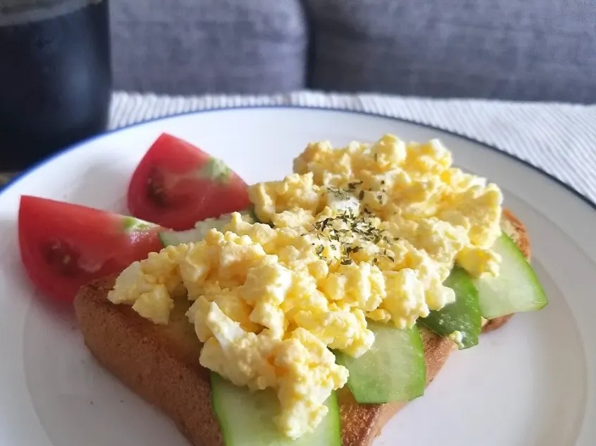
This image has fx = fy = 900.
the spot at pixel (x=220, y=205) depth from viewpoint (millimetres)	322
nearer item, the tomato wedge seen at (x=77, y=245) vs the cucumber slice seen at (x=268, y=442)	cucumber slice
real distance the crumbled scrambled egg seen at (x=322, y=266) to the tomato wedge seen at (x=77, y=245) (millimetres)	92
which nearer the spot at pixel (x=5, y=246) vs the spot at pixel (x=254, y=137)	spot at pixel (x=5, y=246)
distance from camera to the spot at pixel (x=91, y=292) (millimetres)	279
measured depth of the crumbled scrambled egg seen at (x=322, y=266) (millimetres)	247
